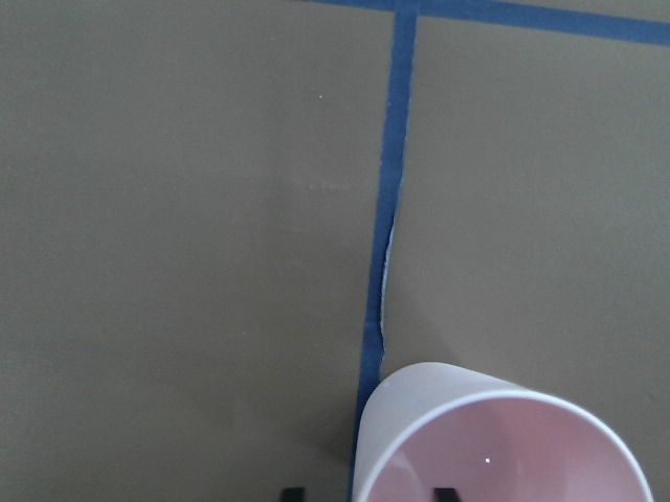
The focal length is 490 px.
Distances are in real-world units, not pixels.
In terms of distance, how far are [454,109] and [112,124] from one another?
0.469ft

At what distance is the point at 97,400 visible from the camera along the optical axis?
7.86 inches

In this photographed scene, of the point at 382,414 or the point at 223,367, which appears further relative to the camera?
the point at 223,367

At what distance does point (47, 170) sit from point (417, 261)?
15.8 centimetres

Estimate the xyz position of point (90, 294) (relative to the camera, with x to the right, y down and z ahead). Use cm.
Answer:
(-10.1, 1.7, 20.0)

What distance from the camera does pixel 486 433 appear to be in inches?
7.99

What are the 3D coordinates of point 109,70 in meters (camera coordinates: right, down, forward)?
(-0.094, -0.076, 0.201)

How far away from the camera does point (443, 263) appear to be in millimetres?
206

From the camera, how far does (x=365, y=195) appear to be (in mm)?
205

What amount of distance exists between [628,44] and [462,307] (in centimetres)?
13.5

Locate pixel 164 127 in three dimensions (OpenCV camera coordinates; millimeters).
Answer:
(-71, -53, 202)

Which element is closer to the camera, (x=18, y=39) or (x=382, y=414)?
(x=382, y=414)

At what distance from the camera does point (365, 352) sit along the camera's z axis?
0.204 m

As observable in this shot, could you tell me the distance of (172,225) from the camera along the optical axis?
202 millimetres

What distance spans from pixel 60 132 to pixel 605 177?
0.230 m

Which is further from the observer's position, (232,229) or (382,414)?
(232,229)

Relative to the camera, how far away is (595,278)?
20.8cm

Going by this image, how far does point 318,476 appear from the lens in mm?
202

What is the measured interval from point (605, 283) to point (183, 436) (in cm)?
18.9

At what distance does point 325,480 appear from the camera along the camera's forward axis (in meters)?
0.203

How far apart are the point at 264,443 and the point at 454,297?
10.0 cm
